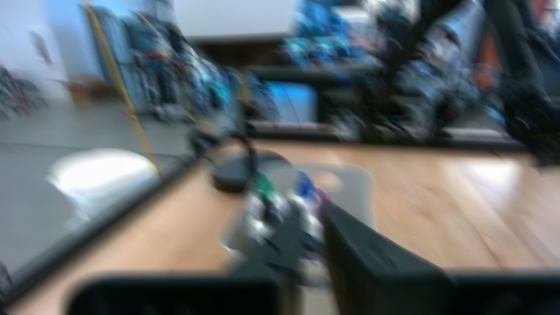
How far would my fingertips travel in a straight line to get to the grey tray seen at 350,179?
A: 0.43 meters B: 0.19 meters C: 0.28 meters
C
